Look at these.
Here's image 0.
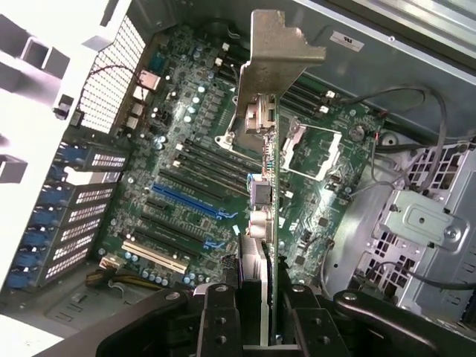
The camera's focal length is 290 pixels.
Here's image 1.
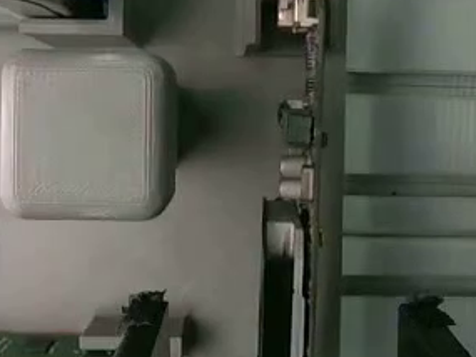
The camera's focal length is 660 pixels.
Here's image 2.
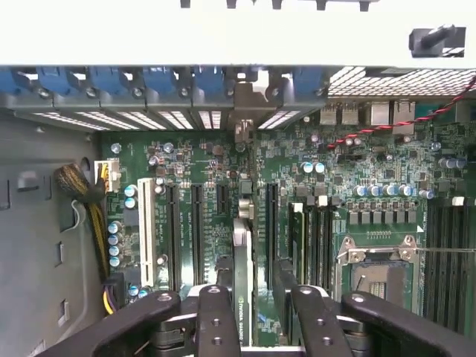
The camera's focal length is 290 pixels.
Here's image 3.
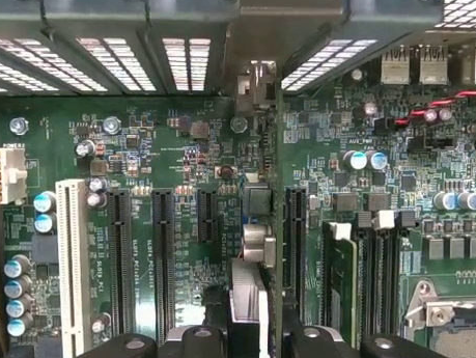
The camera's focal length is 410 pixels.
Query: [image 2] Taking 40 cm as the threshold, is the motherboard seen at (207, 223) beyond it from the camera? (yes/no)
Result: No
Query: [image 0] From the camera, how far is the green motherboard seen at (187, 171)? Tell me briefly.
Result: Looks like 37.4 cm.
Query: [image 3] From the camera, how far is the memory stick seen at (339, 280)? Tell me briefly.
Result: 18.2 cm.
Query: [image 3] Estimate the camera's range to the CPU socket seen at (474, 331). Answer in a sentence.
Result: The CPU socket seen at (474, 331) sits about 20.8 cm away.
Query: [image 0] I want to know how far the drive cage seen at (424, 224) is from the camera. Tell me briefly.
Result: About 30.8 cm from the camera.
